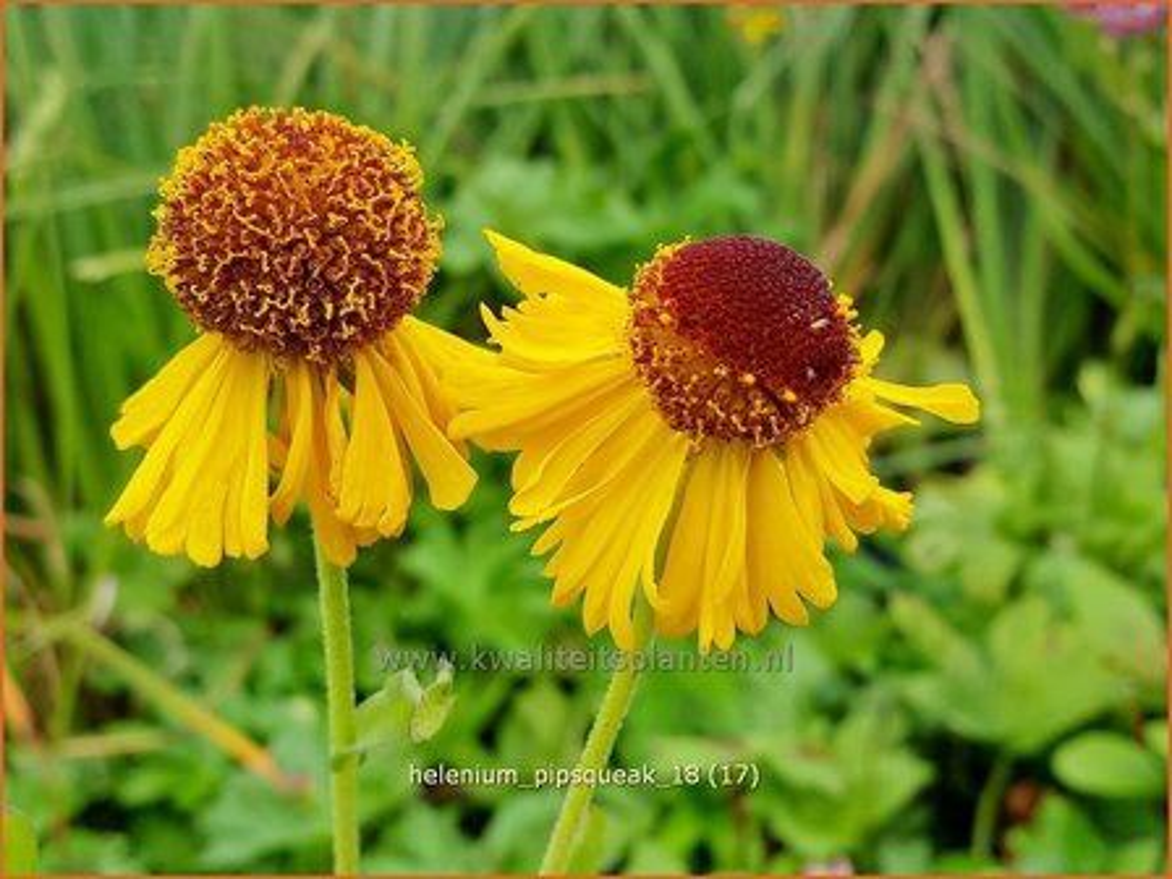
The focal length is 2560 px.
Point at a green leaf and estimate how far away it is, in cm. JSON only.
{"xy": [401, 712], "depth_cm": 19.3}
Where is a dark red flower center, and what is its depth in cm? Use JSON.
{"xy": [739, 338], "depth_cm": 18.7}
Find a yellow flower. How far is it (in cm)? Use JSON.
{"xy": [691, 432], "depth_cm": 18.8}
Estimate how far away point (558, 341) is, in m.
0.189
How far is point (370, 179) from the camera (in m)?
0.192
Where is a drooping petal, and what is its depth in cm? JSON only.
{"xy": [616, 524], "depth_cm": 18.7}
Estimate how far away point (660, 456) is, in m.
0.190
